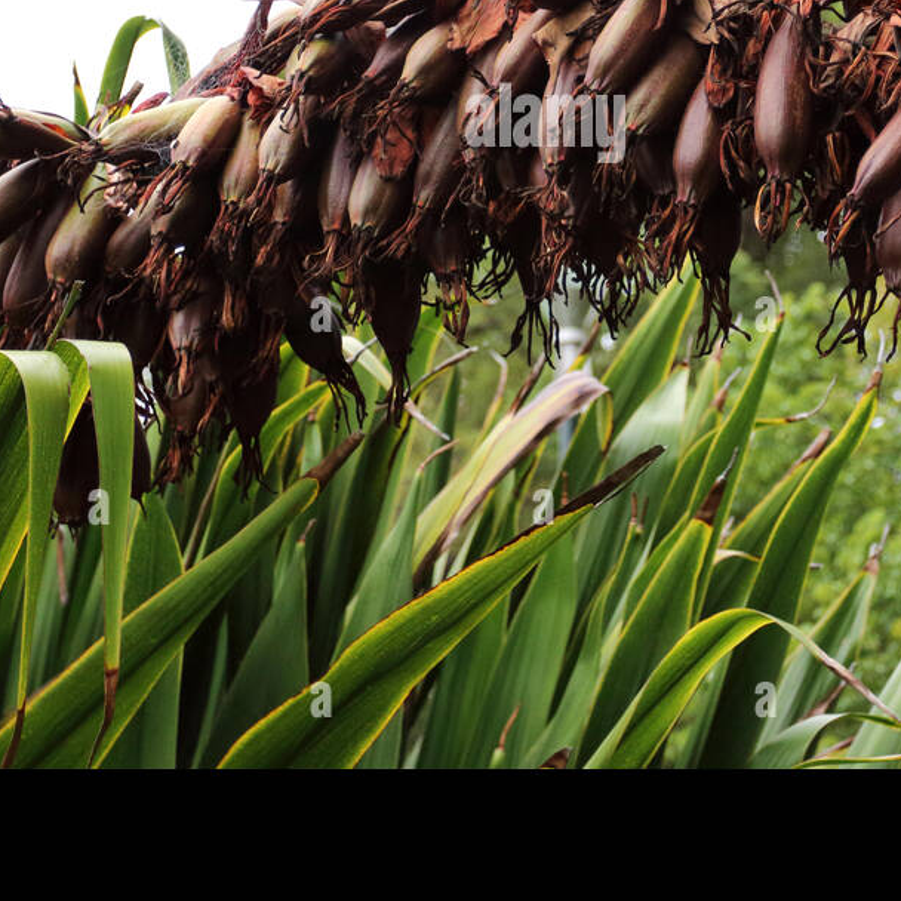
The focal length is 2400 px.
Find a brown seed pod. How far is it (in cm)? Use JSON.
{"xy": [781, 123], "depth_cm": 100.4}
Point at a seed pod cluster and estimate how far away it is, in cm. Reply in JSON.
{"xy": [486, 165], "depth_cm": 106.7}
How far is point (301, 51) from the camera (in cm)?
110.4
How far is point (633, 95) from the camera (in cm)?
103.2
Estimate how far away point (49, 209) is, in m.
1.151
